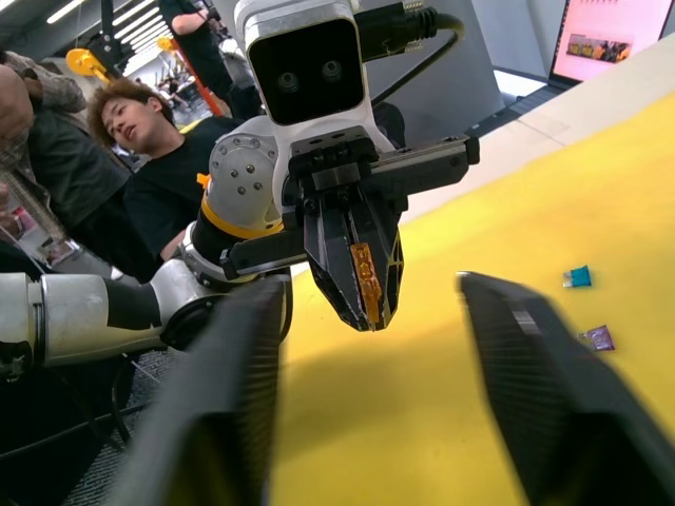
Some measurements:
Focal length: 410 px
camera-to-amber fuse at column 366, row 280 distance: 5.2 inches
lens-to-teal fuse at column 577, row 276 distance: 12.7 inches
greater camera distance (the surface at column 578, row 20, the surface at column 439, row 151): The surface at column 578, row 20
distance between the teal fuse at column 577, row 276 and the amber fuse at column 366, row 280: 10.3 inches
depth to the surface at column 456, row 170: 6.8 inches
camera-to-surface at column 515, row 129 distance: 23.6 inches
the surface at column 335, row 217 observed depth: 6.3 inches
